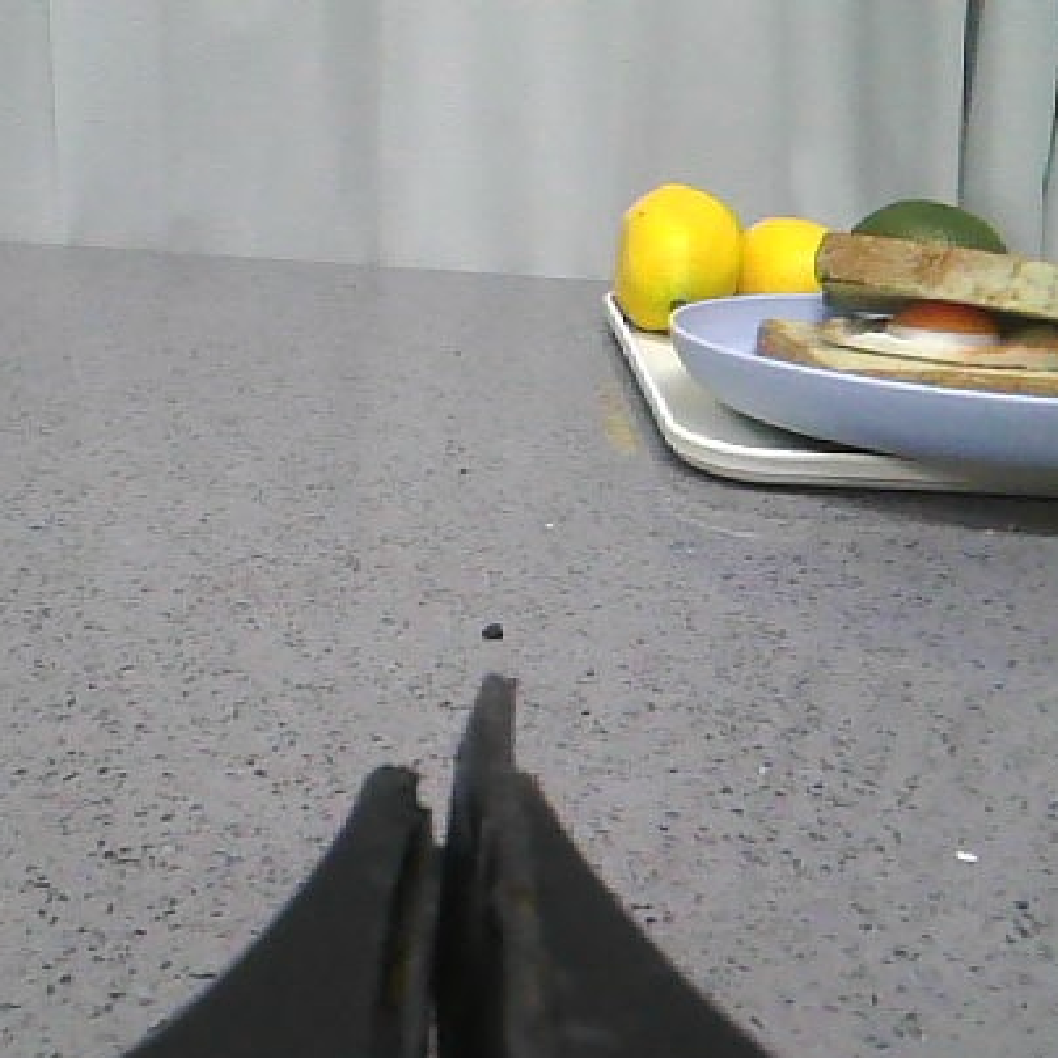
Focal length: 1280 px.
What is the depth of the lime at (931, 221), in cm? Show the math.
True size ≈ 6.0 cm
Opposite edges: (870, 213), (997, 231)
Size in pixels = sqrt((997 - 870)^2 + (231 - 213)^2) = 128 px
Distance = focal length * true size / size in pixels = 1280 * 6.0 / 128 = 60.0 cm
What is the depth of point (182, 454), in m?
0.447
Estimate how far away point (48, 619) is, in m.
0.331
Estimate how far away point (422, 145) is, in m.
0.731
